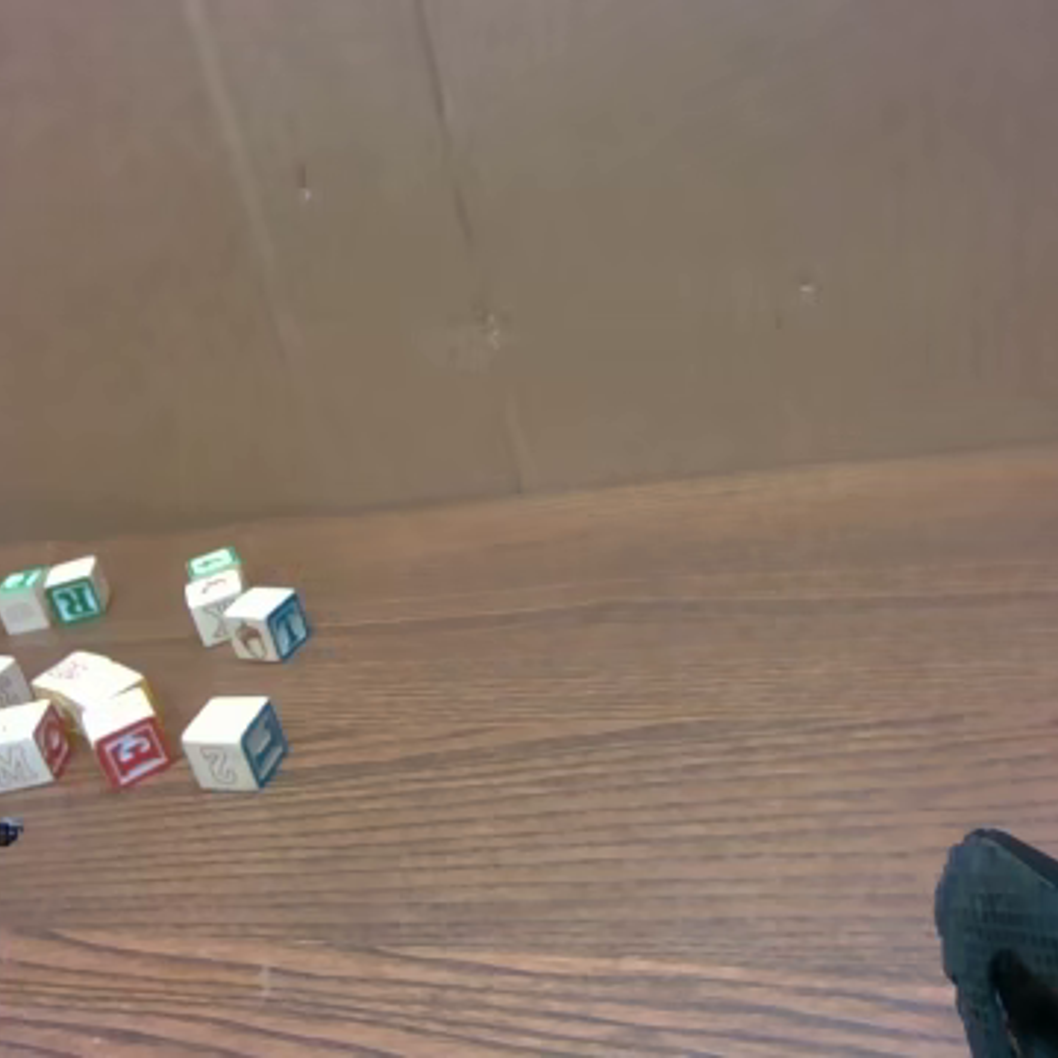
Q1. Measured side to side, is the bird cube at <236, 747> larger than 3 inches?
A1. no

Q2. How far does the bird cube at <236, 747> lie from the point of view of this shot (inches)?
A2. 16.3 inches or so.

